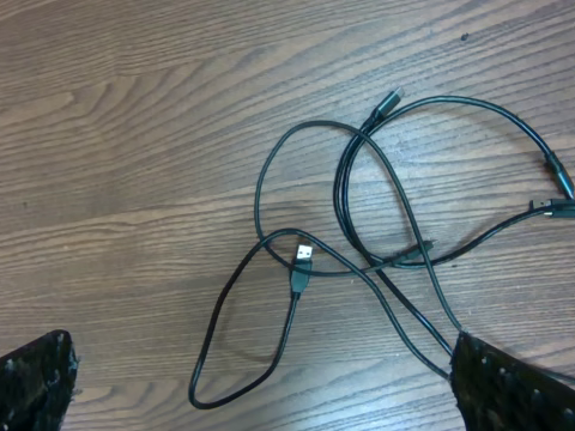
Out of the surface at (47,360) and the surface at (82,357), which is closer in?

Of the surface at (82,357) and the surface at (47,360), the one nearer the lens is the surface at (47,360).

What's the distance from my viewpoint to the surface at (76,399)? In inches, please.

Looking through the camera, the surface at (76,399) is about 14.4 inches away.

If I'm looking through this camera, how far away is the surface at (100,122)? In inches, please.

Along the camera's viewing axis, the surface at (100,122) is 13.9 inches out.

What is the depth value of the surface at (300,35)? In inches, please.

Seen from the camera, the surface at (300,35) lies at a depth of 13.1 inches.

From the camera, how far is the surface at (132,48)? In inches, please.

The camera depth at the surface at (132,48) is 13.7 inches.

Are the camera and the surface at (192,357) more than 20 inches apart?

Nope.

